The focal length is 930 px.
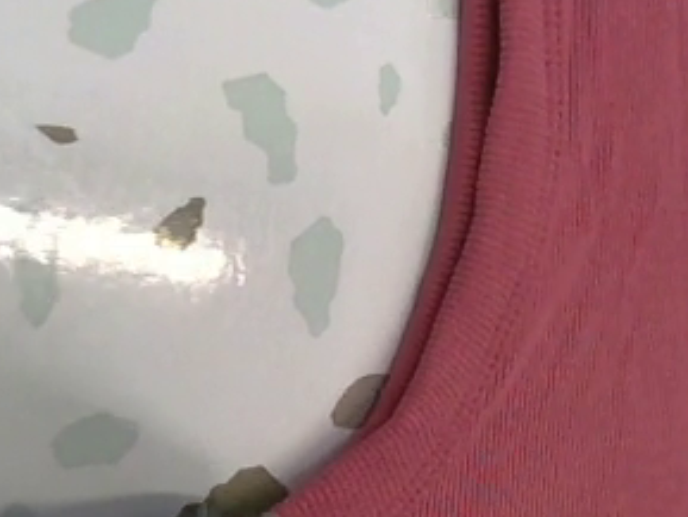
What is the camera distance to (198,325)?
147 mm

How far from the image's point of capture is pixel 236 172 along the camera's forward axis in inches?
5.92

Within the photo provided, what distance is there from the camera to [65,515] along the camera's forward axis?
0.134 meters

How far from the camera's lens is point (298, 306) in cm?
15.9

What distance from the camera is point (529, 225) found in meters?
0.187

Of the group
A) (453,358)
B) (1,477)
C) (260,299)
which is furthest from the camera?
(453,358)

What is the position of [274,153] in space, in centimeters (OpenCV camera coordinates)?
(-1.2, -1.7, 15.5)

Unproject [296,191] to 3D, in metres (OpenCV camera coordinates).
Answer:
(-0.008, -0.011, 0.158)

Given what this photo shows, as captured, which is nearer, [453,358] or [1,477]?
[1,477]

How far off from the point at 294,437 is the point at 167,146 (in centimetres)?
5.4

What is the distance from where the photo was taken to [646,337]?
214 mm

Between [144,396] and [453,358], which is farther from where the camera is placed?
[453,358]

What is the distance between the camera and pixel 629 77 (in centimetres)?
20.5

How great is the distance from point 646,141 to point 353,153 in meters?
0.078

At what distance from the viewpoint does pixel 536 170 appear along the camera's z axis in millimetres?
188

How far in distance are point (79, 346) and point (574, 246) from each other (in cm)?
10.8

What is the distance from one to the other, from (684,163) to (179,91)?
0.414 ft

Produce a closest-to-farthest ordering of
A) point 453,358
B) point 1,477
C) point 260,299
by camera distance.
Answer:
point 1,477 → point 260,299 → point 453,358

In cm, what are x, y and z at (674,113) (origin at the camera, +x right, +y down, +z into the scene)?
(7.3, -3.1, 21.5)

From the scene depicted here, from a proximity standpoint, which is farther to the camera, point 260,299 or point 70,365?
point 260,299

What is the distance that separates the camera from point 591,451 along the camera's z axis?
0.671 ft

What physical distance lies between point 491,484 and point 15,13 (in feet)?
0.403

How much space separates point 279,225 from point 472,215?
1.66 inches
